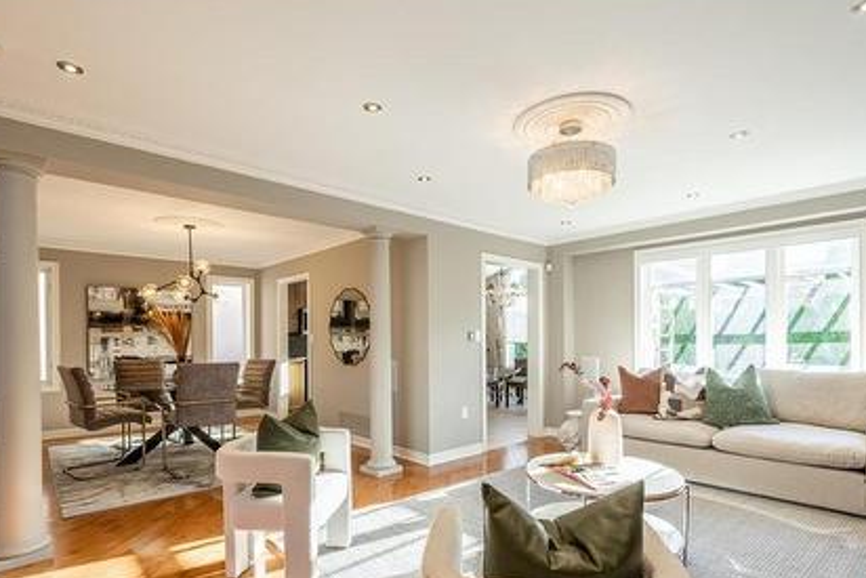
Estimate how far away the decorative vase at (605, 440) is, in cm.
268.9
